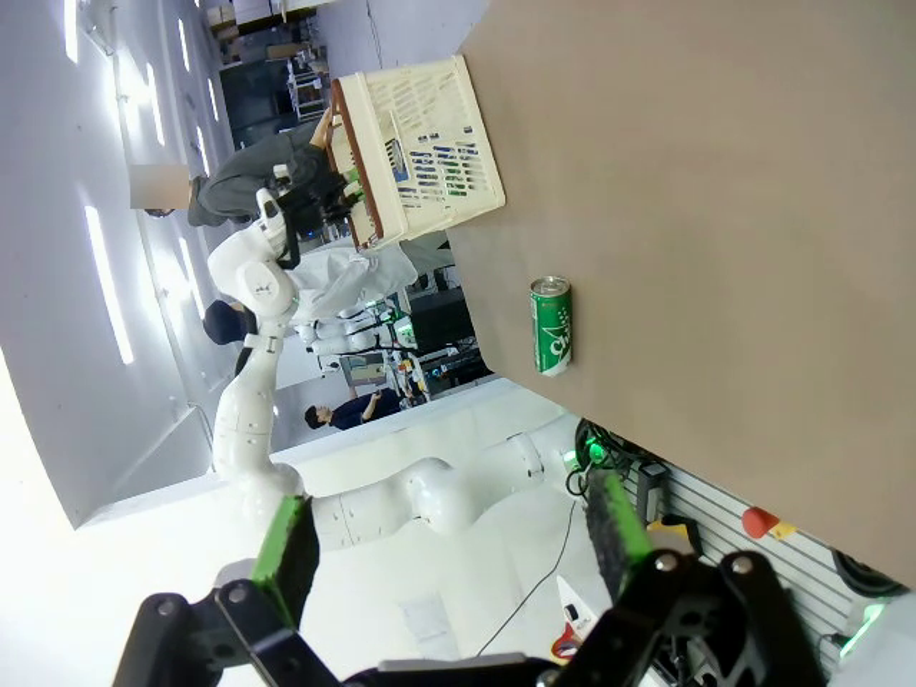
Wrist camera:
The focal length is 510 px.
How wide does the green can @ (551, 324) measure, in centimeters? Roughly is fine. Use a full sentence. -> The physical width of the green can @ (551, 324) comes out to 5 cm.
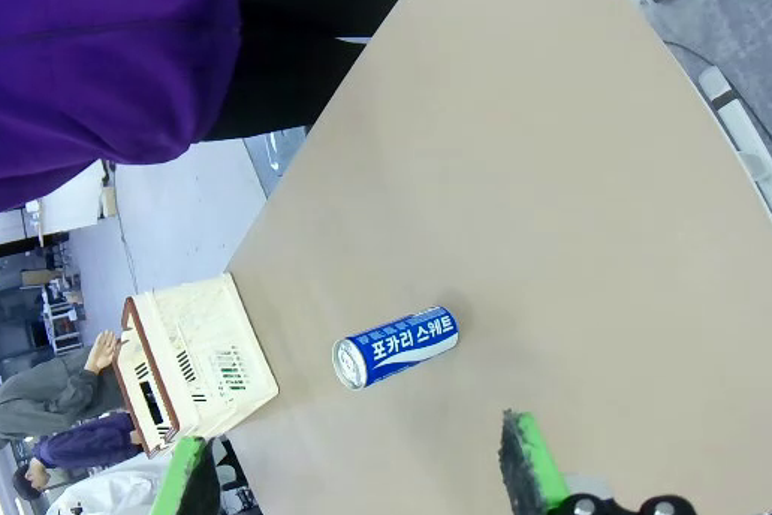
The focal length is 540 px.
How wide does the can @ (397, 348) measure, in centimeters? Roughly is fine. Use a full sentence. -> The physical width of the can @ (397, 348) comes out to 5 cm.
